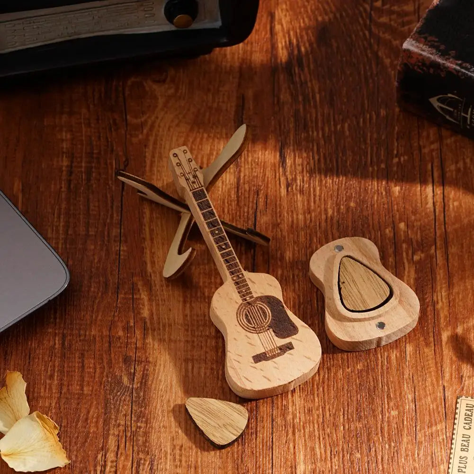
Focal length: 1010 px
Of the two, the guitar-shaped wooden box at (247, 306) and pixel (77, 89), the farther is pixel (77, 89).
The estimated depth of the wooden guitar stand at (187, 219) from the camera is 477 mm.
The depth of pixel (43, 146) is 513 mm.
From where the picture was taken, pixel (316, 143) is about 516 mm away.
